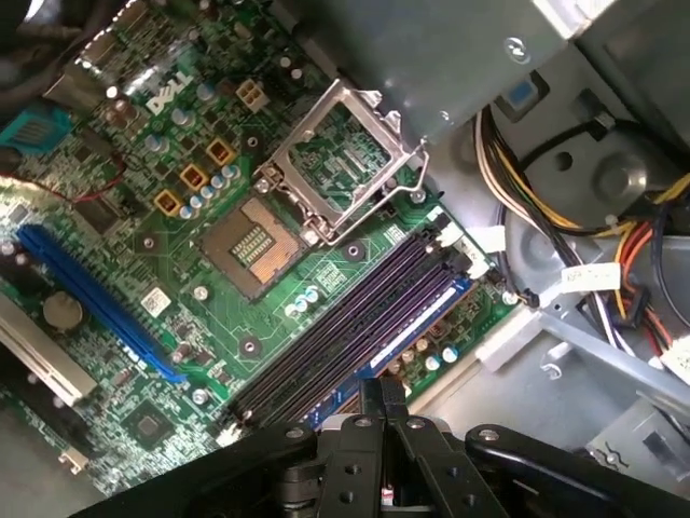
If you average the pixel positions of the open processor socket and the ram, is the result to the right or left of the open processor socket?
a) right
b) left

a

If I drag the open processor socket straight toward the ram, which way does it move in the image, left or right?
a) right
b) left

a

